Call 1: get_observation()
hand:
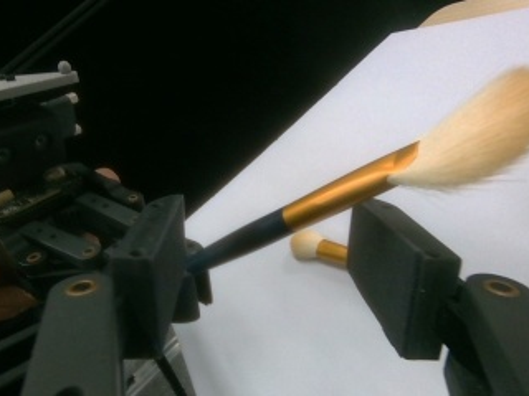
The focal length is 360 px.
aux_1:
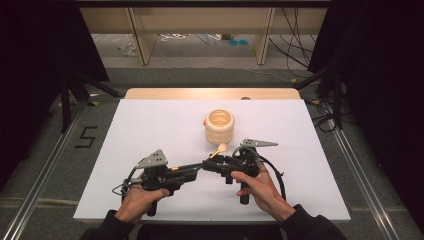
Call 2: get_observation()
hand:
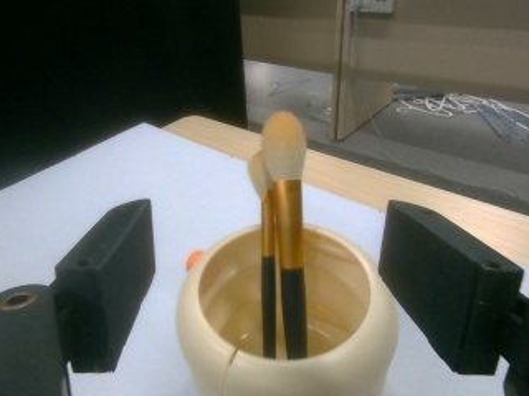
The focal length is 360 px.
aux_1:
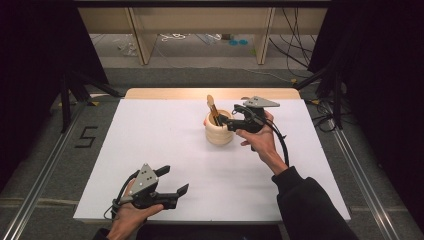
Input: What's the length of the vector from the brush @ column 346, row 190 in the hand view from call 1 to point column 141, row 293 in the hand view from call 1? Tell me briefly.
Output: Roughly 45 mm in a straight line.
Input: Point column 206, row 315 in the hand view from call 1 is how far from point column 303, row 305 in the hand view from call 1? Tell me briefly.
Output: About 102 mm.
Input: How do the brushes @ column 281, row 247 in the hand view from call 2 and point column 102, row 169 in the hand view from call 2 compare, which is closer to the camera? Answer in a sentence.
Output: The nearer one is the brushes @ column 281, row 247 in the hand view from call 2.
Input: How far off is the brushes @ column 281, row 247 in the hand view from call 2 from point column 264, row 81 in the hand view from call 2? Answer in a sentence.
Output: I get 2573 mm.
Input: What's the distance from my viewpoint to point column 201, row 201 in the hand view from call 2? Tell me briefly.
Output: Roughly 382 mm from the viewpoint.
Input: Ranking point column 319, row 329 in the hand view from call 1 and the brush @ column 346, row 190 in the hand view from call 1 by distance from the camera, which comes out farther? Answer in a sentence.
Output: Point column 319, row 329 in the hand view from call 1 is farther.
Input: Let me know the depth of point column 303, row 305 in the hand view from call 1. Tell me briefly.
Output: Maybe 274 mm.
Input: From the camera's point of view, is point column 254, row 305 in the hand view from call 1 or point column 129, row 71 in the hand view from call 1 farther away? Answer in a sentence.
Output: Point column 129, row 71 in the hand view from call 1 is more distant.
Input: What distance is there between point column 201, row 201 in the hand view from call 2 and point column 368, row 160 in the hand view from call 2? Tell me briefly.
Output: 1440 mm or so.
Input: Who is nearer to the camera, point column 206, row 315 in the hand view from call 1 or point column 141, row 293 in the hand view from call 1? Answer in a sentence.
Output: Pretty sure it's point column 141, row 293 in the hand view from call 1.
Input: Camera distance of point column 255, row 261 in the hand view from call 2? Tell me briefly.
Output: Estimated at 208 mm.
